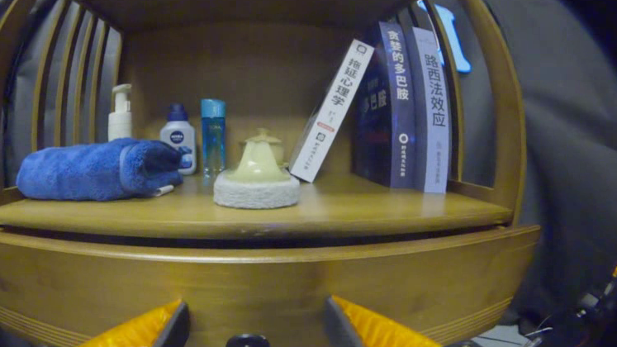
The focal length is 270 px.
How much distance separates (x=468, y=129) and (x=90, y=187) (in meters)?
0.858

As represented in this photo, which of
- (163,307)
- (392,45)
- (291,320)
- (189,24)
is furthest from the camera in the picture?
(189,24)

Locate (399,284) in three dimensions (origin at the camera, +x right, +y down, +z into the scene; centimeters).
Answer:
(6.1, 7.7, 15.2)

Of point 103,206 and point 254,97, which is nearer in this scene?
point 103,206

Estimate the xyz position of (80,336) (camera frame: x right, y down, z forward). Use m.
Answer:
(-0.155, 0.130, 0.103)

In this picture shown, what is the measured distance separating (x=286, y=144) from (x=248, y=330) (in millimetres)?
414

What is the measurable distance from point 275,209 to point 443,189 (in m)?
0.228

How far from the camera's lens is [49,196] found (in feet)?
0.565

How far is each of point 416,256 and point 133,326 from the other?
0.543 ft

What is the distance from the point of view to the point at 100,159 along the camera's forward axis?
0.187 meters

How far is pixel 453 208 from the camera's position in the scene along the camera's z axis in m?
0.230

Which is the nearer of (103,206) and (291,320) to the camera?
(291,320)

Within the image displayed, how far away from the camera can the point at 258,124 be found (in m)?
0.495

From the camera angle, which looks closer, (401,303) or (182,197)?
(401,303)

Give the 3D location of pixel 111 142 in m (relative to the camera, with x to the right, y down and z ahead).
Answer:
(-0.186, -0.041, 0.209)

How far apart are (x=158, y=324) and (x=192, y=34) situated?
0.568m

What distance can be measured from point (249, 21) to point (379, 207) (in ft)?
1.628

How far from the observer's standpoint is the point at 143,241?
14.8cm

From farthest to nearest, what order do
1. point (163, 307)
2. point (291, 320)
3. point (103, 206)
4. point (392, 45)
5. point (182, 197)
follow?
point (392, 45) > point (182, 197) > point (103, 206) > point (291, 320) > point (163, 307)

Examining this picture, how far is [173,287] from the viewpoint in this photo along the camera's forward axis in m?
0.122

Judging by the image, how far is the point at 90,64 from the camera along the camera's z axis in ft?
1.007

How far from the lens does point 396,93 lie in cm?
32.8

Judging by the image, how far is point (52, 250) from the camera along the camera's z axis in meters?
0.104
